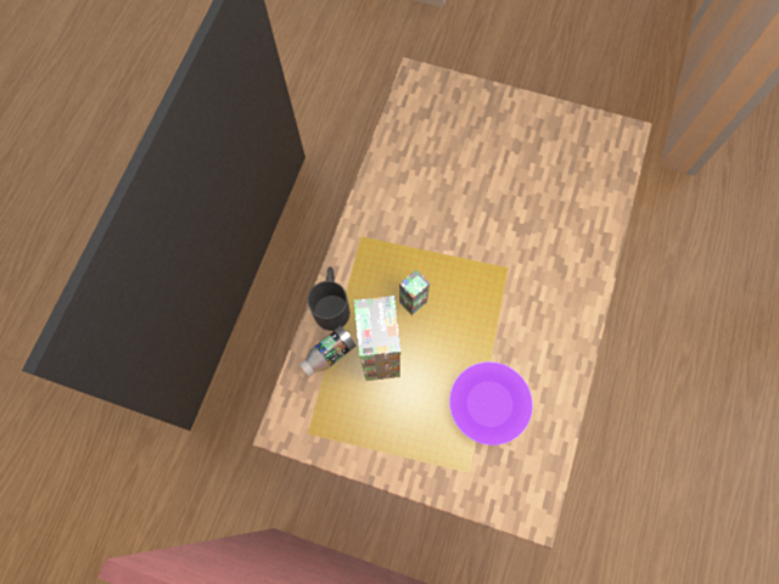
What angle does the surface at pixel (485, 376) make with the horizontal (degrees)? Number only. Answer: 25
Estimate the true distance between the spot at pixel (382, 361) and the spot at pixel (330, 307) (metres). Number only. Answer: 0.22
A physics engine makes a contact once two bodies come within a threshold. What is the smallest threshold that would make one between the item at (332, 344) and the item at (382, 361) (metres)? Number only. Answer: 0.01
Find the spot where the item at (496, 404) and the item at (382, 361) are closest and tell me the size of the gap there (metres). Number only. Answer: 0.09
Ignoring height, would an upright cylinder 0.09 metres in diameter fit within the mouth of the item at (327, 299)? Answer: no
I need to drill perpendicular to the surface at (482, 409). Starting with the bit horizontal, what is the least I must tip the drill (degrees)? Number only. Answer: 90
